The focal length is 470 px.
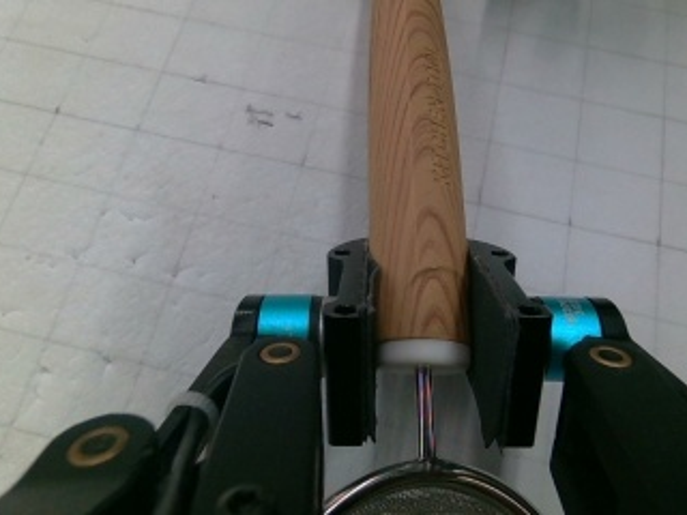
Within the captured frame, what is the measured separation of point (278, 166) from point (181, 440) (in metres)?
0.081

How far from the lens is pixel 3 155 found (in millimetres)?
130

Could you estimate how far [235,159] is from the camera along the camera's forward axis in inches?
5.02

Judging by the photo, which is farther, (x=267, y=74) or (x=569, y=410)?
(x=267, y=74)

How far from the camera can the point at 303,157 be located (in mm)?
127

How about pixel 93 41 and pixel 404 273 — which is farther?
pixel 93 41

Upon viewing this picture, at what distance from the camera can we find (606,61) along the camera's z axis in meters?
0.134

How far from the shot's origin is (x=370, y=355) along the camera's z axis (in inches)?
2.89

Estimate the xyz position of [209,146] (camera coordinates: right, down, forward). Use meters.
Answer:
(-0.036, -0.030, 0.129)

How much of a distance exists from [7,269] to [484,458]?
0.124 metres

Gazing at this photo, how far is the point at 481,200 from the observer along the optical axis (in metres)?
0.122

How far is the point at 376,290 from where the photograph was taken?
0.081 m

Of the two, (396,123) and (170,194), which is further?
(170,194)

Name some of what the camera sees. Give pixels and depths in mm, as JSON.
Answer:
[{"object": "light wooden handle", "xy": [415, 138], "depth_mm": 89}]

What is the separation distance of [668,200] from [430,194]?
0.263ft

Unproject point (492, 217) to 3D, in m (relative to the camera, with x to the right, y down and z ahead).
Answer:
(0.039, -0.010, 0.120)

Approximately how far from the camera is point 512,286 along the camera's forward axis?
0.075 meters

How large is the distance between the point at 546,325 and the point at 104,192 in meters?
0.113
